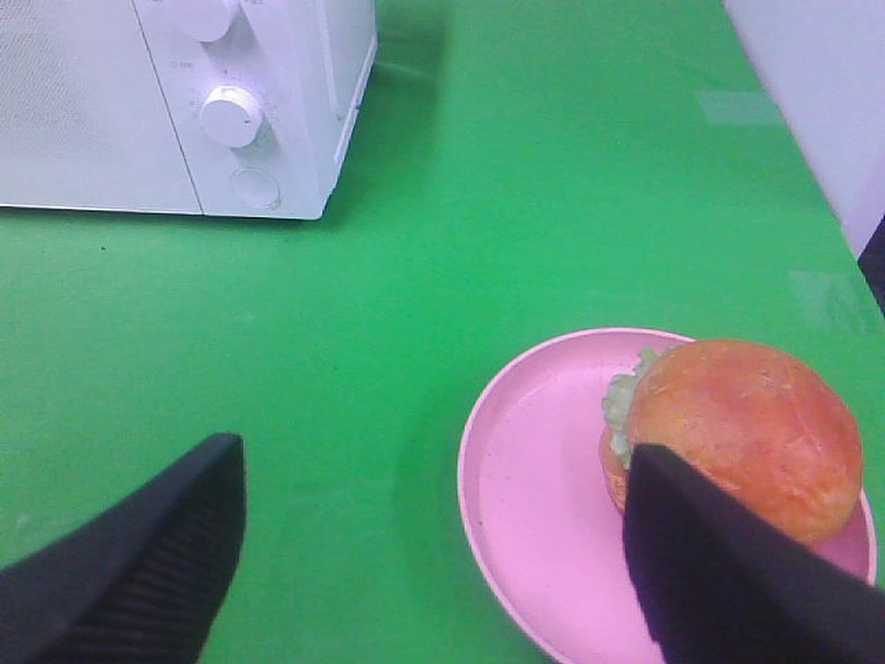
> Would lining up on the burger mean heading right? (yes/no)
yes
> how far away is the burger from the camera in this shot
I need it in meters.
~0.295 meters
